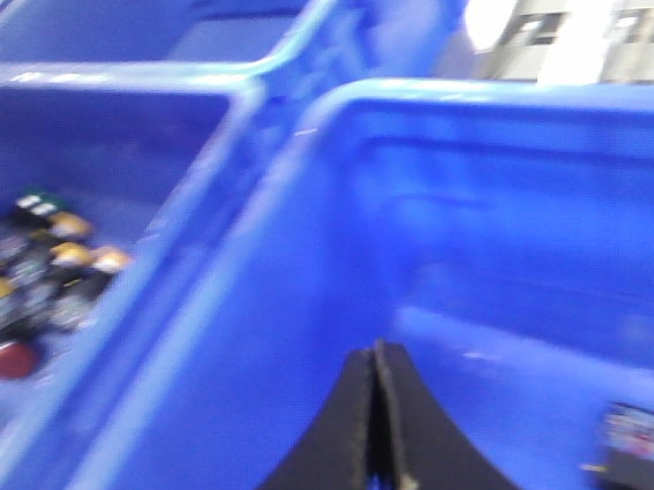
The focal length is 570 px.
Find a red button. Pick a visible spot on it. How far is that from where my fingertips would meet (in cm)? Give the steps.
Where the fingertips would meet: pixel (380, 390), depth ≈ 11.7 cm
Red button: pixel (19, 357), depth ≈ 48.2 cm
Forward = object depth - fingertip depth = 48.2 - 11.7 = 36.5 cm
Right of the fingertips ≈ -29.4 cm
Down from the fingertips ≈ 7.2 cm
Straight-line distance = √(forward² + right² + down²) = √(36.5² + (-29.4)² + 7.2²) = 47.4 cm
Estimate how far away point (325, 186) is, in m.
0.309
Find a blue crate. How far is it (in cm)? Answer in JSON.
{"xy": [532, 235], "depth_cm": 34.0}
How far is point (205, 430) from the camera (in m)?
0.259
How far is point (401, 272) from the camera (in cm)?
39.9
